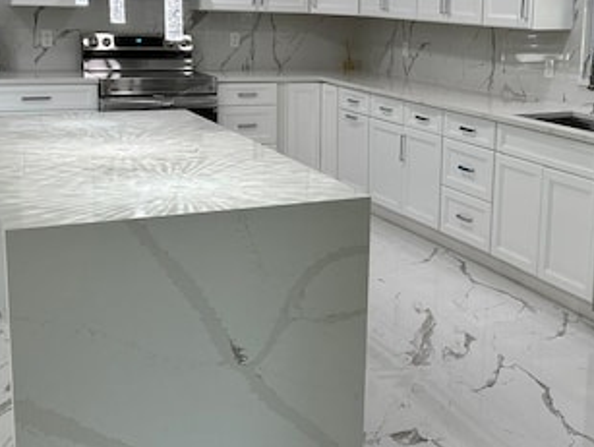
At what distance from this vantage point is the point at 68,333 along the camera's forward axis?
87.9 inches

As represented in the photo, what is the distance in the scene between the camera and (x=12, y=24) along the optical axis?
18.8 ft

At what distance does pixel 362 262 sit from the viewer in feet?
8.10

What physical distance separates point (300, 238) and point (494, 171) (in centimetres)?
214

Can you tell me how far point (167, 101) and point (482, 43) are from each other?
6.72 ft

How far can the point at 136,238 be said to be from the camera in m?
2.23

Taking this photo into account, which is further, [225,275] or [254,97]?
[254,97]

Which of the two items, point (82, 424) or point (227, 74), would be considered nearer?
point (82, 424)

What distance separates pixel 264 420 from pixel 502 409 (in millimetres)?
973

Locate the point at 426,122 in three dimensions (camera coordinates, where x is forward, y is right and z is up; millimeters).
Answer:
(4833, 752, 584)

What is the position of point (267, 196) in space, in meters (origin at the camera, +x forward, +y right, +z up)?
(2.45, -0.08, 0.08)

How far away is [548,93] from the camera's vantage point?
15.3 feet

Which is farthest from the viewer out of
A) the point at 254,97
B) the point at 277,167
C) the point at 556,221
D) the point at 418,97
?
the point at 254,97

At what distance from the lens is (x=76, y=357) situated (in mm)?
2251

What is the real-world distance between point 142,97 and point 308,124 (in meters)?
1.17

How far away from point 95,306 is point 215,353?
13.9 inches

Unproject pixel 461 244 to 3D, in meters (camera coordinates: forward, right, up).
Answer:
(4.72, 0.93, -0.12)

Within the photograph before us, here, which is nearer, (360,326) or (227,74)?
(360,326)

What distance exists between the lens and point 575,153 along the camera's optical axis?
368 cm

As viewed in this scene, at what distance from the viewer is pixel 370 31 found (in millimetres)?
6542

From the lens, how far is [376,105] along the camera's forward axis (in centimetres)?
534

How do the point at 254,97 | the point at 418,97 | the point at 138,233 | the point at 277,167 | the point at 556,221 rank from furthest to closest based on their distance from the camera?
the point at 254,97 → the point at 418,97 → the point at 556,221 → the point at 277,167 → the point at 138,233

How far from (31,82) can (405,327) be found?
286 cm
